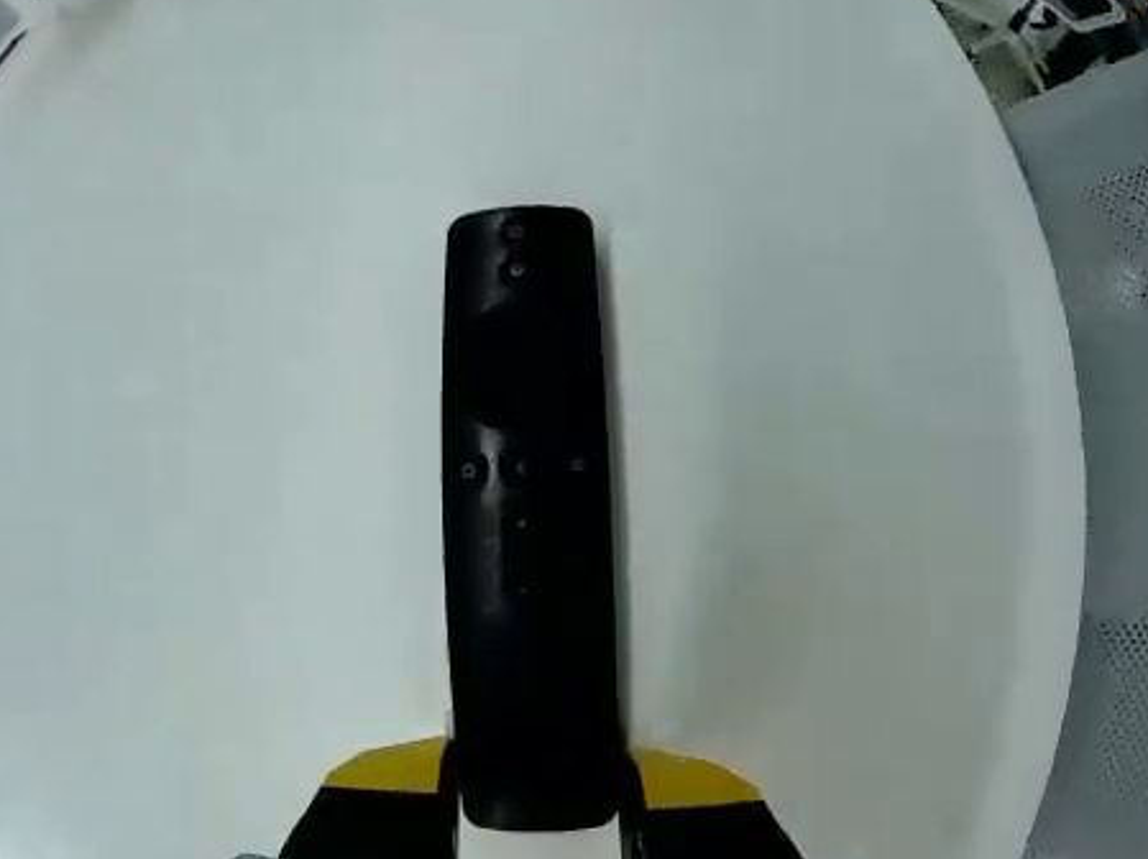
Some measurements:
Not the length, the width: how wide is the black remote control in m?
0.035 m
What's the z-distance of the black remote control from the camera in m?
0.103 m
